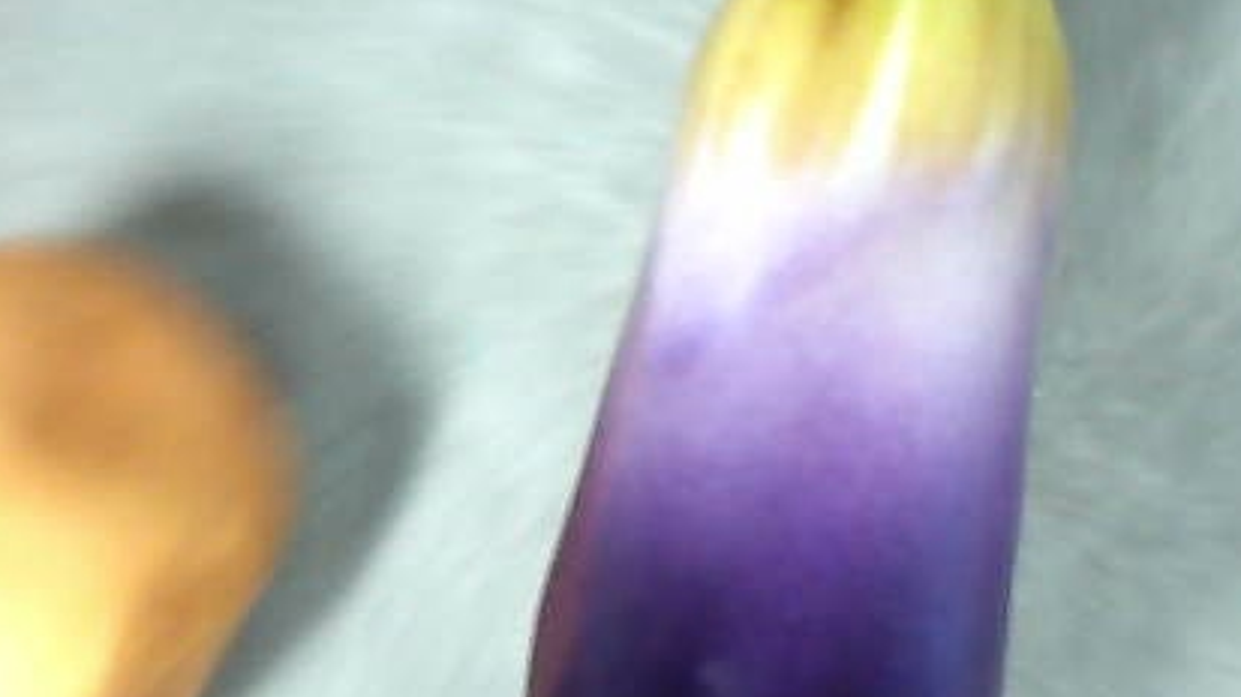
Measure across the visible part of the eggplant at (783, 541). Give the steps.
Physical size ≈ 3.5 cm
Edges: (565, 526), (1011, 557)
Size in pixels = √((1011 − 565)² + (557 − 526)²) = 447 px
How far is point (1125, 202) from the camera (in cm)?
15.5
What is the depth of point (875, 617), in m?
0.097
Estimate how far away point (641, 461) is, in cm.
10.0
